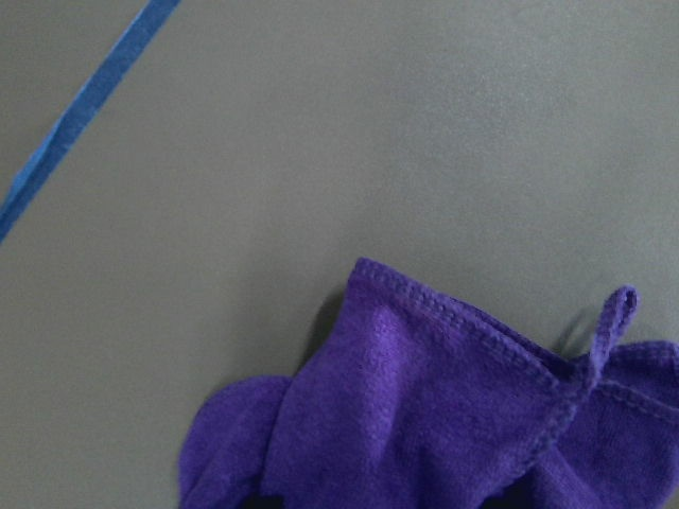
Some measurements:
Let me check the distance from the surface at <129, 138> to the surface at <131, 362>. roughly 0.081 metres
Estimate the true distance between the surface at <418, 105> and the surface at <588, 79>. roughly 0.069 metres
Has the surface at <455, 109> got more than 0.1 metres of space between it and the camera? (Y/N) Y
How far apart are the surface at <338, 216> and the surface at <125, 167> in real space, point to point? roughly 0.080 metres
